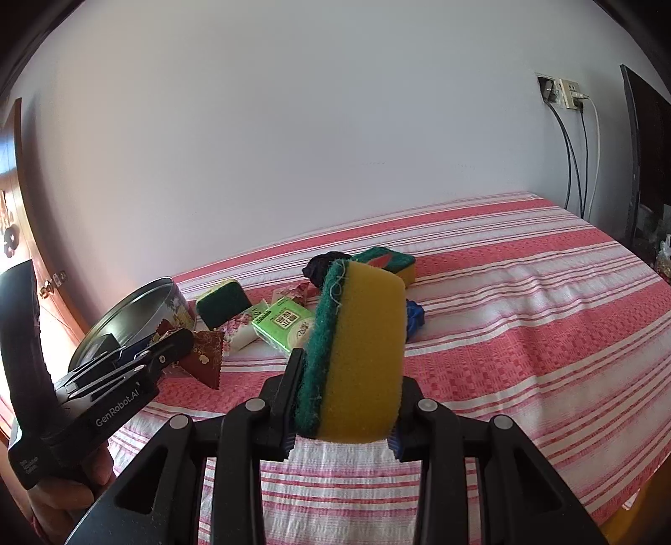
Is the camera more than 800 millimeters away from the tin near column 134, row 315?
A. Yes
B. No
B
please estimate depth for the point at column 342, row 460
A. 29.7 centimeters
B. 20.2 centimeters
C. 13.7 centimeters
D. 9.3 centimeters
C
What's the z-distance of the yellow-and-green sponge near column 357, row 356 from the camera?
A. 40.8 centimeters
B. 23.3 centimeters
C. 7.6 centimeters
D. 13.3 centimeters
C
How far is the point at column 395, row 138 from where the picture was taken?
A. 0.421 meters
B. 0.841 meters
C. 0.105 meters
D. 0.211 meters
A
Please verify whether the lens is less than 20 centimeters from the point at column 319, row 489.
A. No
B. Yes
B
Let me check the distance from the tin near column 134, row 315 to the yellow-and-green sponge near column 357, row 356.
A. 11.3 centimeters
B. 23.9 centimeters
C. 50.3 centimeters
C
